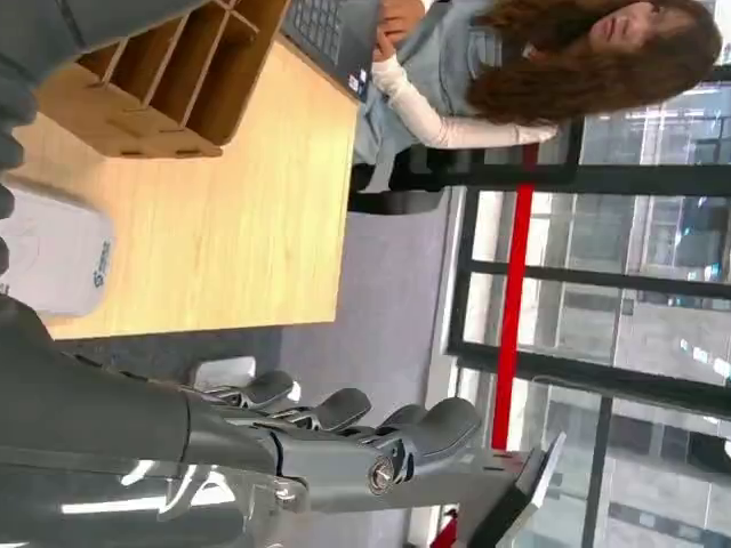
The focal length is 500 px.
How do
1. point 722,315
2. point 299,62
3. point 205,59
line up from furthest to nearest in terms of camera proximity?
point 722,315 → point 299,62 → point 205,59

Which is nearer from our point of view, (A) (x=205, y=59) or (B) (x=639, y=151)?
(A) (x=205, y=59)

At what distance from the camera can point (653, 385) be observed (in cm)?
292.7

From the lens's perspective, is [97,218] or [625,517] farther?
[625,517]

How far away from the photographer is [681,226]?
9.678ft

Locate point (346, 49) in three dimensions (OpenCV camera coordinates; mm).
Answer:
(-27, -315, 692)

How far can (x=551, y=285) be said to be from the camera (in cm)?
326.9

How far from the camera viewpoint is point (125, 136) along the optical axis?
0.349 metres

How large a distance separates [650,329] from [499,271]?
0.933m

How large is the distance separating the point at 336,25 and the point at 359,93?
100mm

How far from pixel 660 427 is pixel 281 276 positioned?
314.5 centimetres

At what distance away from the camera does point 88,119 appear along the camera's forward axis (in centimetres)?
33.3

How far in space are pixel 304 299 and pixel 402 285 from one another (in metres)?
2.187

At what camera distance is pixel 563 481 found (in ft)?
10.548

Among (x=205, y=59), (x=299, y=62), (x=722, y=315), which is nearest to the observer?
(x=205, y=59)

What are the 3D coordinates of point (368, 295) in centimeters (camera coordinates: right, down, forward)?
(1.0, 10.5, 247.2)

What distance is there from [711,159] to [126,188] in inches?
129.67

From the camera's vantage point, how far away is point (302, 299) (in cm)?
67.5

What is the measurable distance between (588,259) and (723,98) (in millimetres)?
1117

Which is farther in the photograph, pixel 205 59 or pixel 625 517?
pixel 625 517

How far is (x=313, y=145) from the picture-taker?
66.2cm

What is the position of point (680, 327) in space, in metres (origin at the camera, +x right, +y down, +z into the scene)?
(1.818, 0.308, 2.944)

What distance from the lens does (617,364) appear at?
10.091ft
